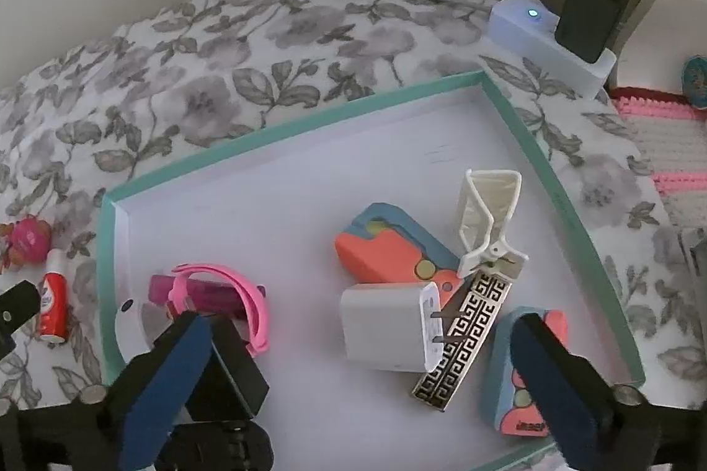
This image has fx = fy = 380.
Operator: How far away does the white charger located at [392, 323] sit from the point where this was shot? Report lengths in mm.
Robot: 164 mm
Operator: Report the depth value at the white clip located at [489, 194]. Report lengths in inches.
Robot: 7.3 in
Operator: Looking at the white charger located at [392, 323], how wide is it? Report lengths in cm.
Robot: 4.6 cm
